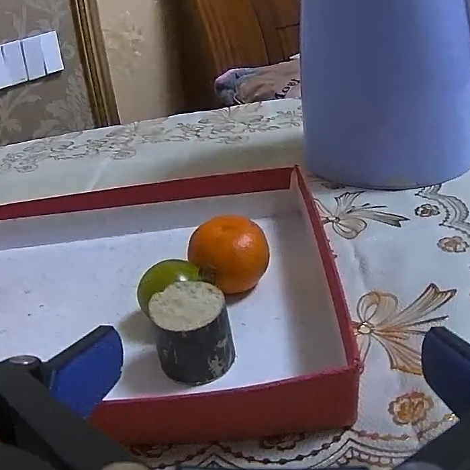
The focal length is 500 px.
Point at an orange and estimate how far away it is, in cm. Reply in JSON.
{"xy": [227, 246], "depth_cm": 25.4}
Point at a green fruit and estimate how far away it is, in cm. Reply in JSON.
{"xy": [164, 273], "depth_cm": 23.8}
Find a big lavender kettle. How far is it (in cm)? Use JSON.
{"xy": [395, 80], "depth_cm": 35.0}
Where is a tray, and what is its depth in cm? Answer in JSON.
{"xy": [49, 270], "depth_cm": 31.3}
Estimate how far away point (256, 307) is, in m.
0.257
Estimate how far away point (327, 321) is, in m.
0.234
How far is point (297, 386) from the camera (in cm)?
16.6
